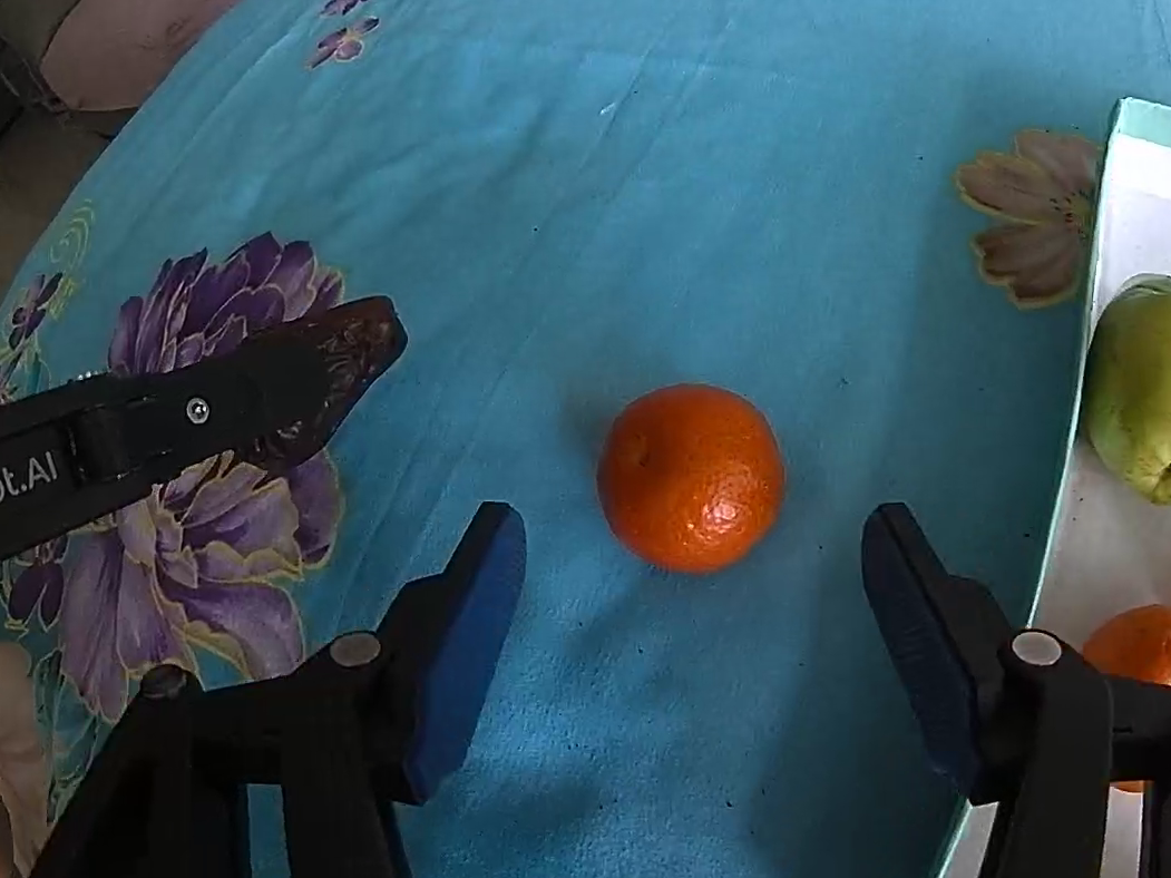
If a flashlight at the green fruit located at x=1164, y=397 were aimed straight at the orange located at x=693, y=467, which way across the photo would its beam point, left or right?
Answer:
Left.
Which would a vertical shutter slit moving right-to-left across the frame expose last, the orange located at x=693, y=467 or the green fruit located at x=1164, y=397?
Answer:
The orange.
